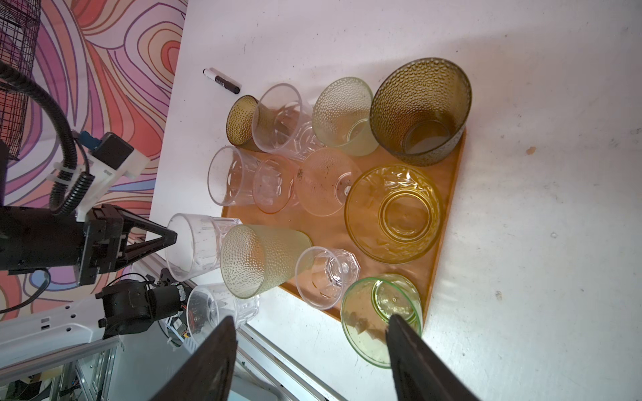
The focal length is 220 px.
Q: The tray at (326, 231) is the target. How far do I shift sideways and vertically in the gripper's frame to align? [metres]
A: right 0.030 m / down 0.100 m
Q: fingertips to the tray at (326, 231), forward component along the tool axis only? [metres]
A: about 0.213 m
